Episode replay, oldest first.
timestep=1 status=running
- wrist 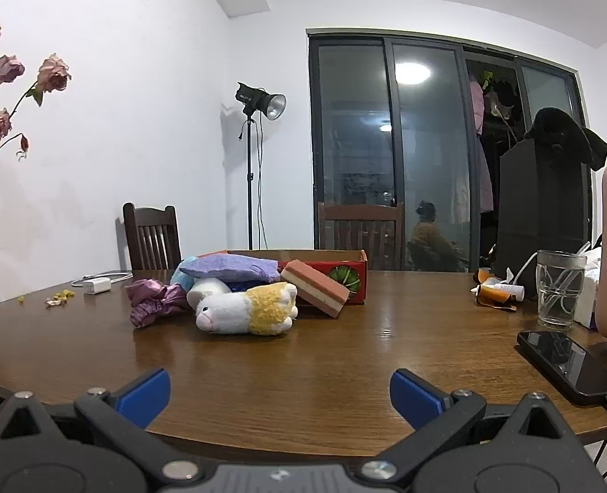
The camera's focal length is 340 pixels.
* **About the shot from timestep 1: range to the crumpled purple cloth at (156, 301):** 0.42 m.
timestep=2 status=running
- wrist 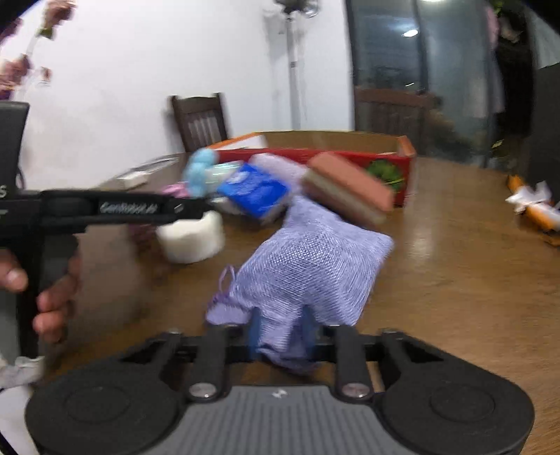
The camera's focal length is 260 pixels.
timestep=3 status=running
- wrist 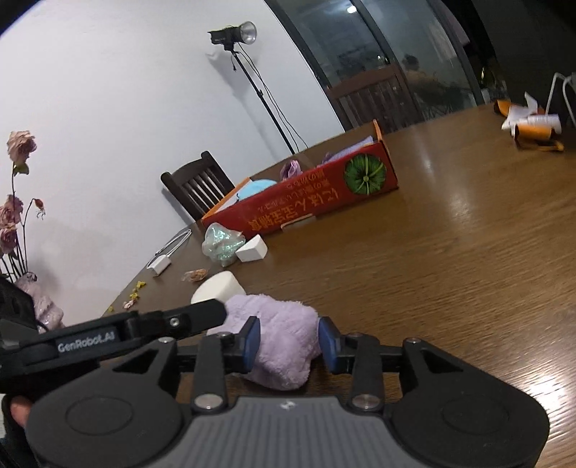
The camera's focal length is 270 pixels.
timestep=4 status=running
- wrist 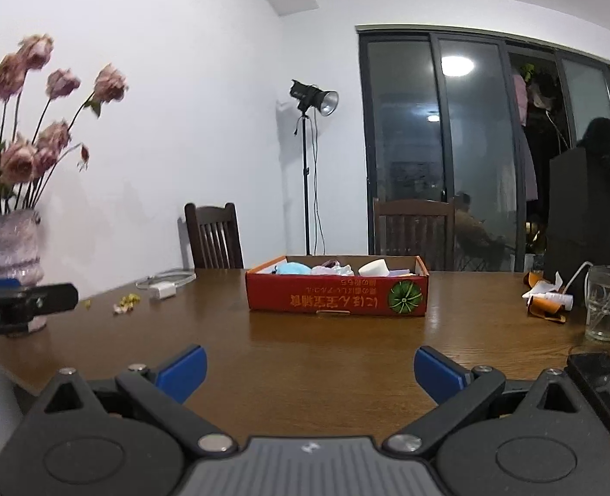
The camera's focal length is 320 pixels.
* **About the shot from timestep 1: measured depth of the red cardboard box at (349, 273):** 0.54 m.
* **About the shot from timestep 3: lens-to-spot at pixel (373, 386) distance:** 0.06 m.
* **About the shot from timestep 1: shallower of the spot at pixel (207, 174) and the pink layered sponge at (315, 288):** The pink layered sponge at (315, 288).
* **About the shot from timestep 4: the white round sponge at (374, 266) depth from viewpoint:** 0.65 m.
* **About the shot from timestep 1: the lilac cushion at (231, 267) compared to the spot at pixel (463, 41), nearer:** The lilac cushion at (231, 267).
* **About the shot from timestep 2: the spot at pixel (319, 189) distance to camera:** 0.27 m.
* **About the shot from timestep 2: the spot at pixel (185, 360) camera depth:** 0.08 m.
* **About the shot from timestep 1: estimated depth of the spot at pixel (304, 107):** 2.20 m.
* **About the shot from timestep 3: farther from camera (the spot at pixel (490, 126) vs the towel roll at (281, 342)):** The spot at pixel (490, 126).
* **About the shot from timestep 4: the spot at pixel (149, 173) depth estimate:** 0.98 m.
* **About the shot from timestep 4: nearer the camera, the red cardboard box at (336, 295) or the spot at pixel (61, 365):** The spot at pixel (61, 365).
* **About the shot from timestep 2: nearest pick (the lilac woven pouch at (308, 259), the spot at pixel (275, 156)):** The lilac woven pouch at (308, 259).
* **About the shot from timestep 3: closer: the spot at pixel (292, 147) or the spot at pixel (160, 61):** The spot at pixel (160, 61).
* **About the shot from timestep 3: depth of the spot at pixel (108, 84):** 0.77 m.
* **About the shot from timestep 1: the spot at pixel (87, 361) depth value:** 0.29 m.
